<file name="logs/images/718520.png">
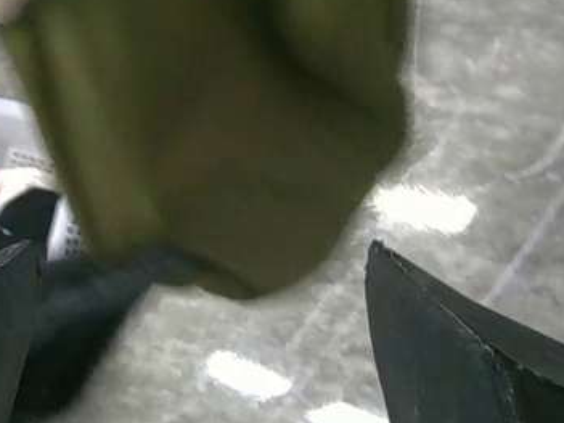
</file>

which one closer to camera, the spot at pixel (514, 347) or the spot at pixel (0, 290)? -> The spot at pixel (514, 347)
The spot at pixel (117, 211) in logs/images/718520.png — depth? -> 0.200 m
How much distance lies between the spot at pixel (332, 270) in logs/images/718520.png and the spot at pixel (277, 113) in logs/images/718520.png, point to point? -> 0.362 m
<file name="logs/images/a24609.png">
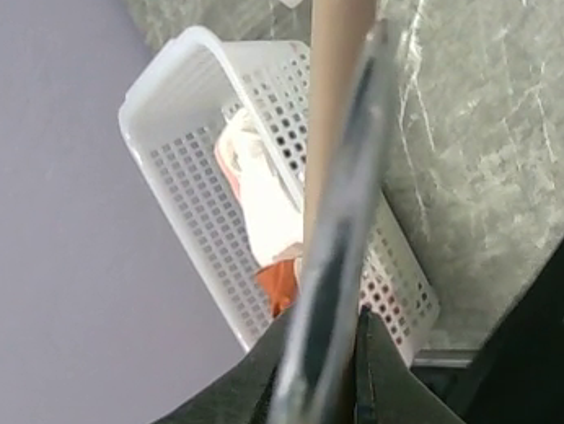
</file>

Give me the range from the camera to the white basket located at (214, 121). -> 0.717 m
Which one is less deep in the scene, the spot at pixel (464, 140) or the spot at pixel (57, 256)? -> The spot at pixel (464, 140)
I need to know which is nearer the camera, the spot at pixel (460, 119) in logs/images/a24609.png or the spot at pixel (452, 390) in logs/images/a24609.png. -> The spot at pixel (460, 119) in logs/images/a24609.png
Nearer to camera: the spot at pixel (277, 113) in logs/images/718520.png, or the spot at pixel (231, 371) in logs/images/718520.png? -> The spot at pixel (277, 113) in logs/images/718520.png
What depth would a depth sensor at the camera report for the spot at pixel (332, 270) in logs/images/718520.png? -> 0.559 m
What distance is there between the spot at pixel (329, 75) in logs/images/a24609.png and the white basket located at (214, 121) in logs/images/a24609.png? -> 0.623 m
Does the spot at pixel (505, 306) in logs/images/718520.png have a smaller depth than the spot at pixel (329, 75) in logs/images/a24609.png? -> Nope
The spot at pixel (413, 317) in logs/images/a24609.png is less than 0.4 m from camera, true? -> Nope
